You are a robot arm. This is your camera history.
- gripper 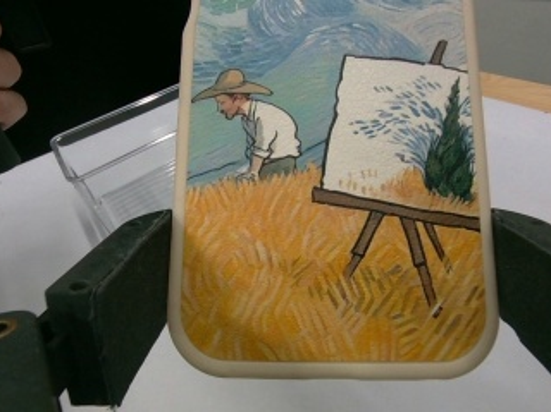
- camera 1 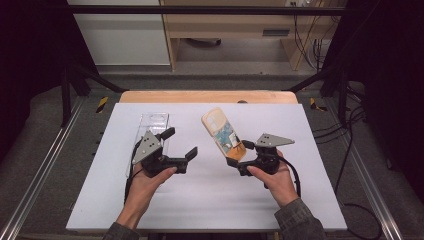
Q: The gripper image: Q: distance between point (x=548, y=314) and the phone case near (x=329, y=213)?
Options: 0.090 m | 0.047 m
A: 0.047 m
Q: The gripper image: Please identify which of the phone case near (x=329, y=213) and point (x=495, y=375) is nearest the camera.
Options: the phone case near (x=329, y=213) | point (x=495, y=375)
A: the phone case near (x=329, y=213)
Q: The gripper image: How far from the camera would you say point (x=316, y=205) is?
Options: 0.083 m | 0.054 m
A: 0.083 m
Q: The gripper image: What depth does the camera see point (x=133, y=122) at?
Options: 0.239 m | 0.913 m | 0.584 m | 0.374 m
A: 0.374 m
